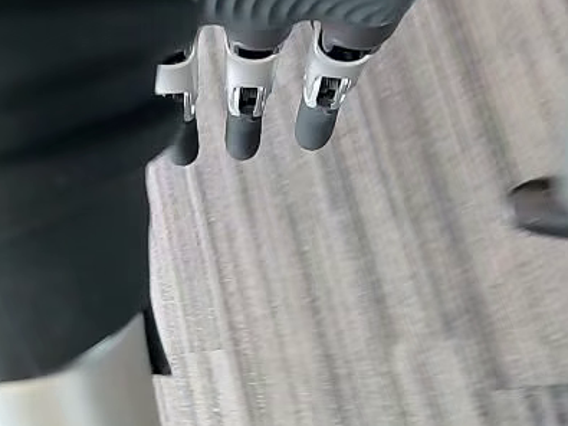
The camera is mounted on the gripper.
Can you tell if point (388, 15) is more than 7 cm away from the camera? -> Yes.
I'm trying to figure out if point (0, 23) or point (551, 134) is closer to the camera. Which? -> Point (0, 23).
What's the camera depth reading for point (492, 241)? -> 56.5 cm.
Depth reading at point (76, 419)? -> 6.2 cm.
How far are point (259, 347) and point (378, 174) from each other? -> 30.7 cm.
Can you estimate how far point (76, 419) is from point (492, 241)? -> 57.0 cm.
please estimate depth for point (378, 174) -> 60.5 cm.
